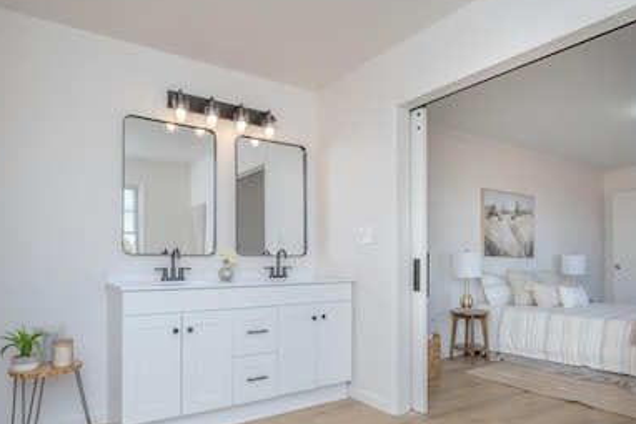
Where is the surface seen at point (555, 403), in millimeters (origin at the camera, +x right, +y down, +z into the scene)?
(1817, 1465, 3063)

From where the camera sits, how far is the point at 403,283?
3.02m

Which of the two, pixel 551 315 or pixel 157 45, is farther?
pixel 551 315

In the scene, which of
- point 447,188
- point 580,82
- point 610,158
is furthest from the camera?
point 610,158

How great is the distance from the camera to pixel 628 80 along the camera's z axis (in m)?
3.56

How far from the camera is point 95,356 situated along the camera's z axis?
2918 mm

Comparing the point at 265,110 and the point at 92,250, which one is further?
the point at 265,110

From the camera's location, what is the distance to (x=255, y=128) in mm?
3686

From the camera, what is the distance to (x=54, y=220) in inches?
115

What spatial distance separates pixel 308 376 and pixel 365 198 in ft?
4.61

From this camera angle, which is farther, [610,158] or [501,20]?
[610,158]

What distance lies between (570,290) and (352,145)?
324cm

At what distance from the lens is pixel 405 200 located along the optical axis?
310 centimetres

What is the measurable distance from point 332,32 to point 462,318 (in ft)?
10.9

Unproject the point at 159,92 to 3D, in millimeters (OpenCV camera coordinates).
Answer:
(-1135, -850, 3344)

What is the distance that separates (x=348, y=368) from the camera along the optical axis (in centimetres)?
330

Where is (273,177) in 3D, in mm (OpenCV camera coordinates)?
(-356, -278, 3746)

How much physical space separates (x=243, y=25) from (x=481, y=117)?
106 inches

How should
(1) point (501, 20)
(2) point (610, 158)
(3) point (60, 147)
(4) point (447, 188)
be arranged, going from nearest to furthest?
1. (1) point (501, 20)
2. (3) point (60, 147)
3. (4) point (447, 188)
4. (2) point (610, 158)

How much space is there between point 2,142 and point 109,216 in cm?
71

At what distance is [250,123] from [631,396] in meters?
3.74

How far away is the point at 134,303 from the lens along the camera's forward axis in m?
2.57

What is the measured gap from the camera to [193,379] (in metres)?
2.68
